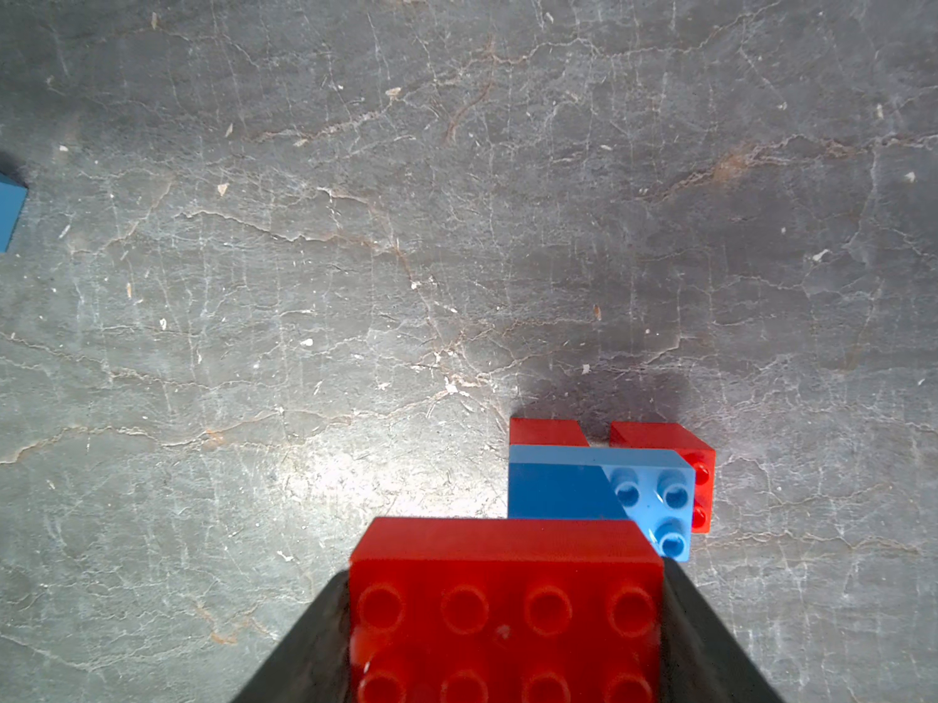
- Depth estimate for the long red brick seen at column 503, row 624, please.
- About 3.4 inches.
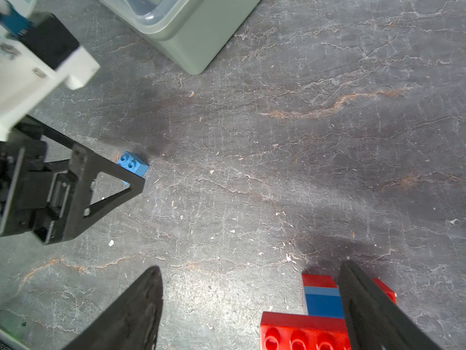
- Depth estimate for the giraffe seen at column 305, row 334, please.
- About 5.4 inches.
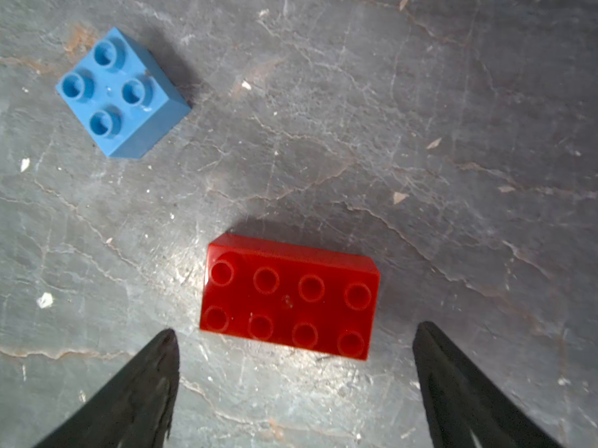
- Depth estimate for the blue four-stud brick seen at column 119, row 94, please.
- About 3.9 inches.
